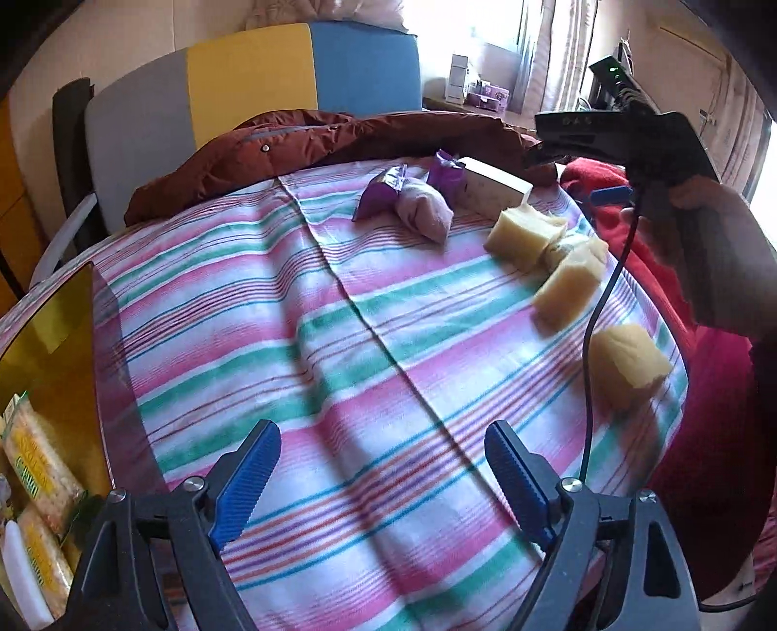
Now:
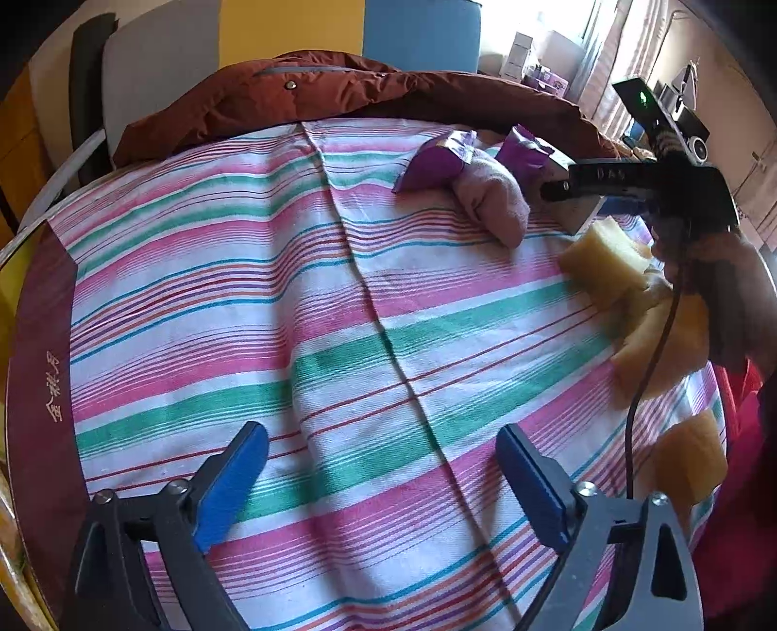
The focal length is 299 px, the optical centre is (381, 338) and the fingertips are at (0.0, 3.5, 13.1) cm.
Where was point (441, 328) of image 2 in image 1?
[391, 298]
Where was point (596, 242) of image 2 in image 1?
[509, 225]
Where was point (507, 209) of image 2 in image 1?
[433, 216]
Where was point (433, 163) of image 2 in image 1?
[377, 195]
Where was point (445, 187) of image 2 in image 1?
[389, 210]
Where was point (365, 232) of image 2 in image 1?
[335, 249]
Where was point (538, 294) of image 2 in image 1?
[464, 270]
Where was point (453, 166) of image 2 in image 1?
[390, 195]
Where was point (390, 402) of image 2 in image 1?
[361, 340]
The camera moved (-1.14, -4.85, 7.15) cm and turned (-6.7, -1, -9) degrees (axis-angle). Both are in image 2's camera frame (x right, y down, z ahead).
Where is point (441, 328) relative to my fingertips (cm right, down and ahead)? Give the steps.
Same point in image 1: (391, 298)
Lens distortion: small
Corrected for the turn = (391, 298) rotated by (6.7, 1, 9) degrees = (406, 264)
Shift in y = 264 - 328 = -64 px
Pixels from centre = 264 - 338 = -74 px
Depth = (focal length * move down - pixels from centre * move ahead) / shift = (299 * (-4.85) - (-74) * 7.15) / (-64) = (-1450.15 - (-529.1)) / (-64) = -921.05 / (-64) = 14.4 cm
Right of the camera = (x - centre x) * depth / focal length = (441 - 381) * 14.4 / 299 = 2.9 cm
Down from the camera = (y - centre y) * depth / focal length = (328 - 338) * 14.4 / 299 = -0.5 cm
Offset = (right, down, depth) - fingertips = (2.9, -0.5, 14.4) - (0.0, 3.5, 13.1) = (2.9, -4.0, 1.3) cm
Between the fingers? no
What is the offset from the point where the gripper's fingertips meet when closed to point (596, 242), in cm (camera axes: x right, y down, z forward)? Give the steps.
Same point in image 1: (509, 225)
Lens distortion: too large to triangulate
Estimated depth ≈ 16.8 cm
Right of the camera ≈ 15.7 cm
Down from the camera ≈ -7.0 cm
Offset = (right, down, depth) - fingertips = (15.7, -7.0, 16.8) - (0.0, 3.5, 13.1) = (15.7, -10.5, 3.7) cm
Between the fingers? no
